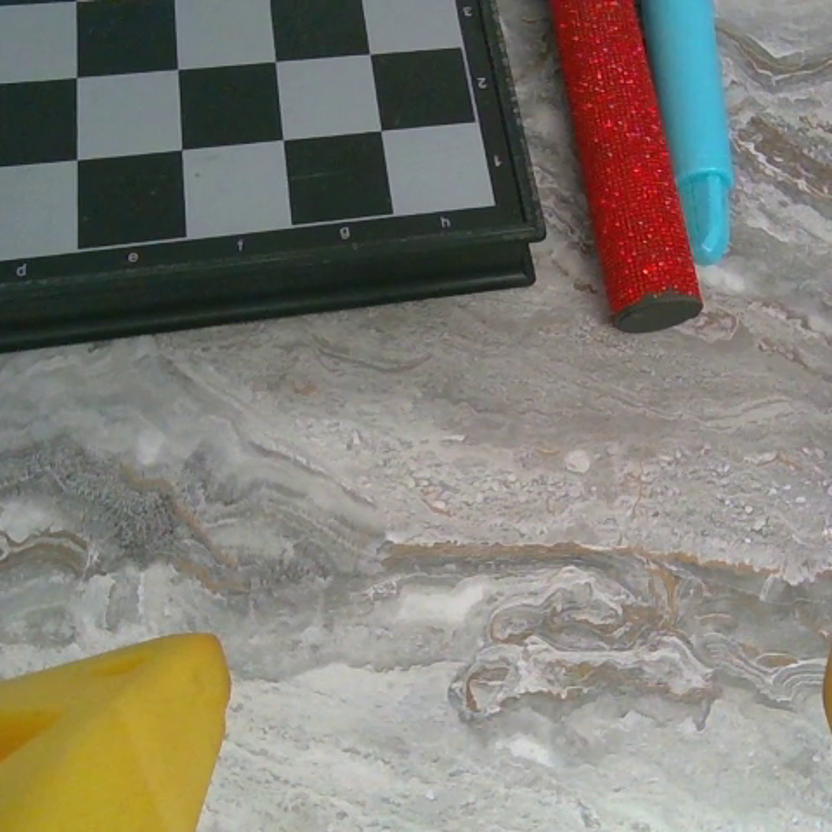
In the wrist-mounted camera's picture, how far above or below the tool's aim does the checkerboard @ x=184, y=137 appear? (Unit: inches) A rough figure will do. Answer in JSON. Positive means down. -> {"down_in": -2}
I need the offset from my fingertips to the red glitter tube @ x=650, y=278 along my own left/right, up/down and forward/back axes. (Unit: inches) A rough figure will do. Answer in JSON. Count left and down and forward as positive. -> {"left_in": -2, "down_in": 0, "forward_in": 8}
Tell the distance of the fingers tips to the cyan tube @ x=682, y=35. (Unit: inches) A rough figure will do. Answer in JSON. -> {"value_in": 13}
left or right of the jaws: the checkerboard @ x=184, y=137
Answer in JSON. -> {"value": "left"}
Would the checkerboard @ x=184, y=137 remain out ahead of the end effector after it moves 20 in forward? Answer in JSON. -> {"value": false}
